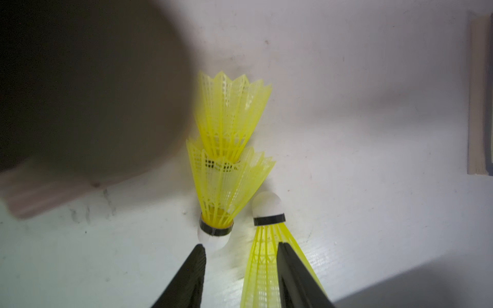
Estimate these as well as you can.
Please state the horizontal and vertical adjustment that aligns the gripper's axis with the shuttlecock at x=261, y=284.
Right: 1.4 centimeters, down: 6.6 centimeters.
4 centimeters forward along the gripper axis — would that still leave it short of the shuttlecock at x=261, y=284? Write 1 for yes and 0 for no.
0
